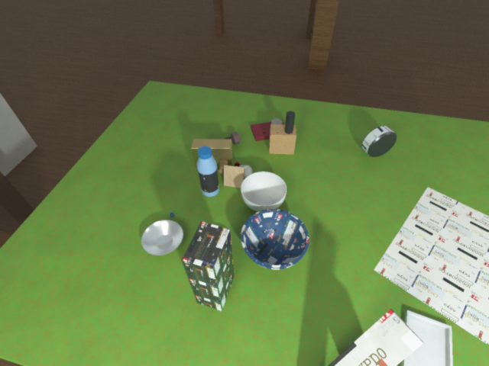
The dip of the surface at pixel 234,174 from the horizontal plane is 70 degrees.
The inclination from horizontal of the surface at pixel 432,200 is 0 degrees.
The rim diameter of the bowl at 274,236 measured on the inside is 12.5 centimeters.
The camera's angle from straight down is 42 degrees.
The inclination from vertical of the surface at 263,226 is 34 degrees.
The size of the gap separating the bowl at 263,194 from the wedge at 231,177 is 2.5 centimeters.
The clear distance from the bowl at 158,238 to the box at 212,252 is 8.1 centimeters.
